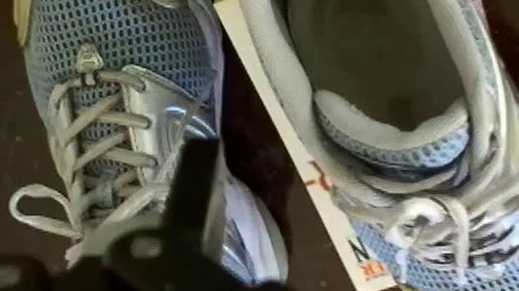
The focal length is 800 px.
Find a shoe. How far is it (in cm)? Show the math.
Pixel: (441, 154)
Endpoints: (300, 138), (494, 49)
Span in pixels = sqrt((494 - 300)^2 + (138 - 49)^2) = 213 px
Physical span ≈ 7.4 cm
Depth = focal length * physical span / span in pixels = 800 * 7.4 / 213 = 27.8 cm
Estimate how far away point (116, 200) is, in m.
0.377
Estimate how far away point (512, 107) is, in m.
0.292
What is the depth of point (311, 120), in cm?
28.7
